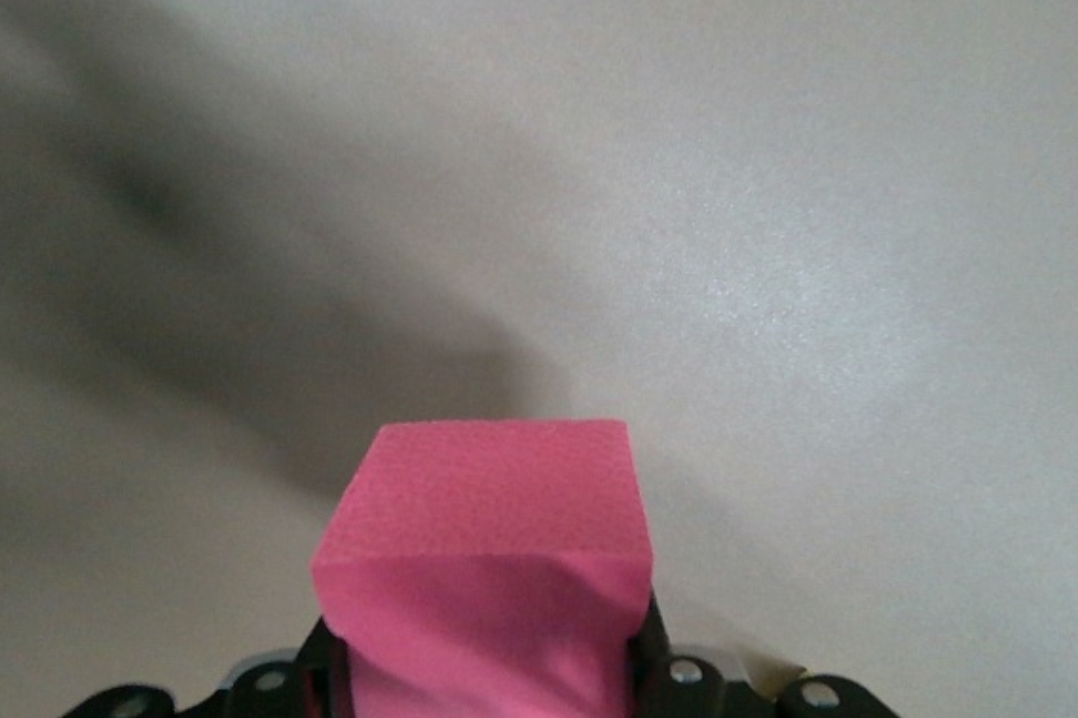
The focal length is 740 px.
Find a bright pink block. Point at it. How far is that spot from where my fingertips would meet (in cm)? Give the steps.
Where the fingertips would meet: at (497, 603), depth ≈ 16.4 cm
Bright pink block: at (484, 559), depth ≈ 11.9 cm
Forward = object depth − fingertip depth = 11.9 − 16.4 = -4.5 cm
Right of the fingertips ≈ 0.1 cm
Down from the fingertips ≈ -2.3 cm
Straight-line distance = √(forward² + right² + down²) = √((-4.5)² + 0.1² + (-2.3)²) = 5.1 cm
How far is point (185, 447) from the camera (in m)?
0.239
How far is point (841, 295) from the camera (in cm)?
23.1
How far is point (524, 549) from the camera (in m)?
0.120
